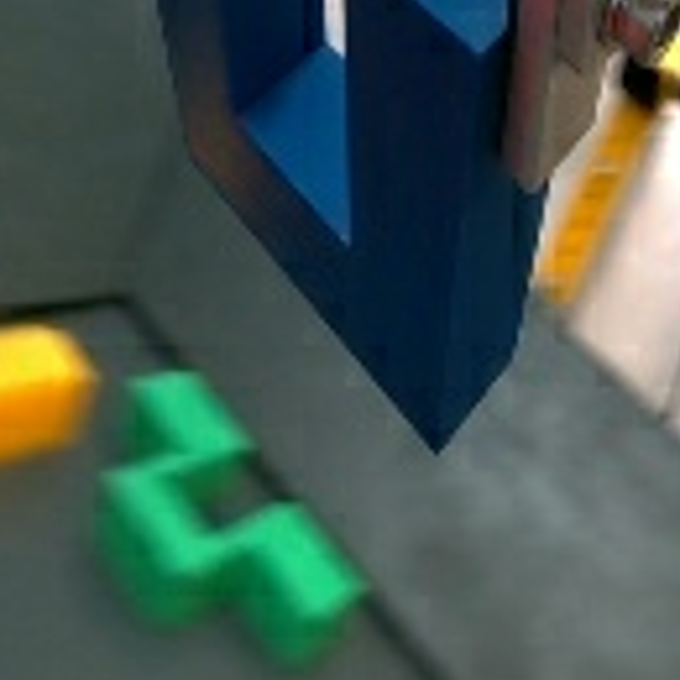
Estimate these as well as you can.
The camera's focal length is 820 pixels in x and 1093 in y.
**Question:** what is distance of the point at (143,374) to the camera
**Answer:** 0.583 metres

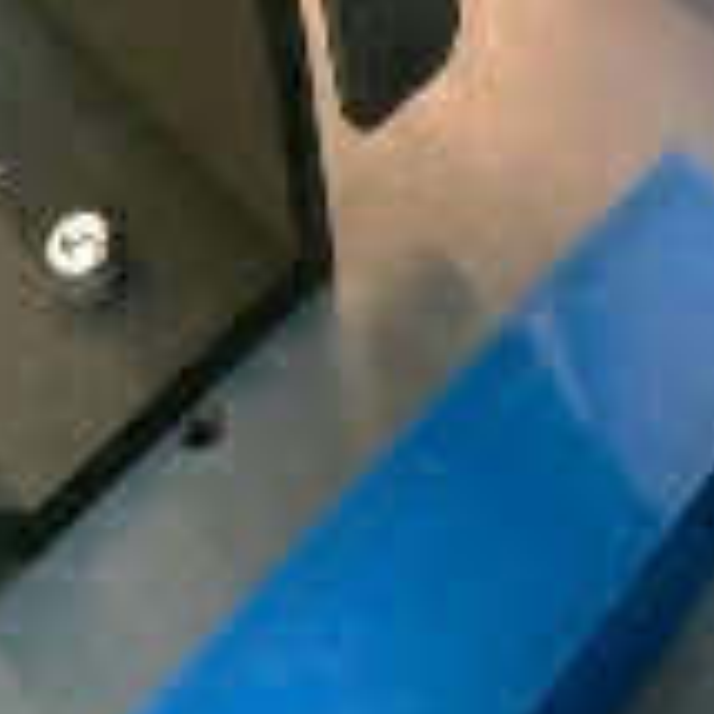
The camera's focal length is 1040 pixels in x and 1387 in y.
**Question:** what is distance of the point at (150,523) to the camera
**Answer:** 0.160 metres

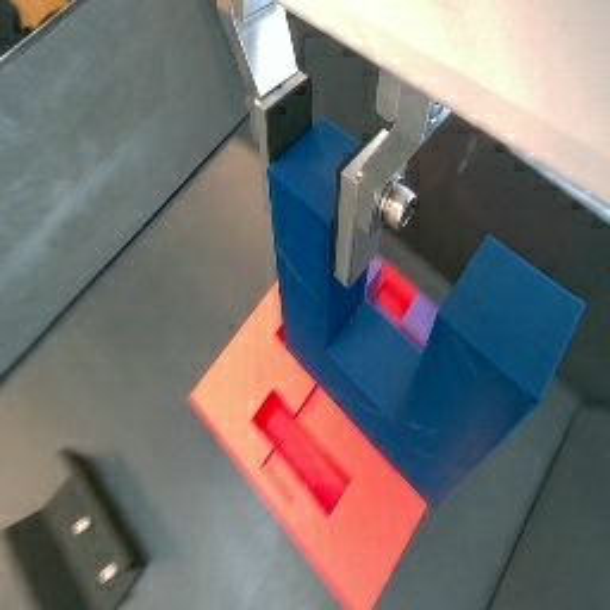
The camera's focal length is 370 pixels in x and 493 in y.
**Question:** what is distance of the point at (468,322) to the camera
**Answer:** 0.103 metres

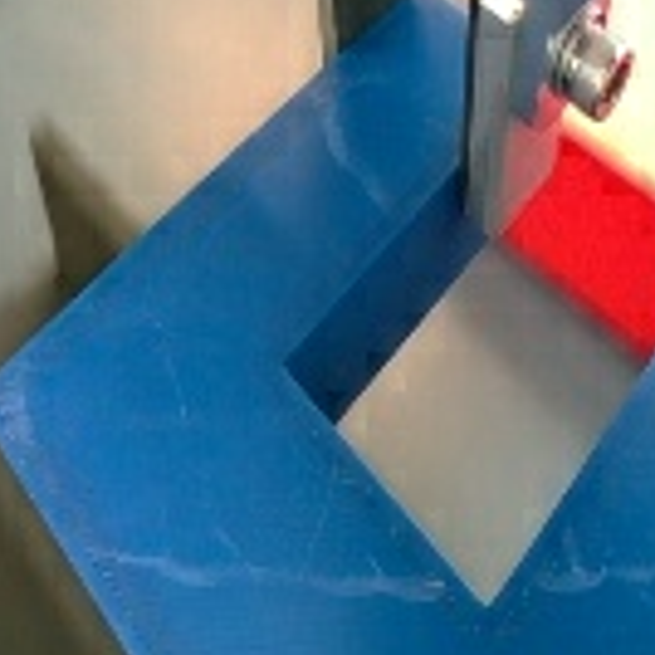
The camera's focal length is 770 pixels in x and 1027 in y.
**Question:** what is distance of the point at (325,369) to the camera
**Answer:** 0.129 metres

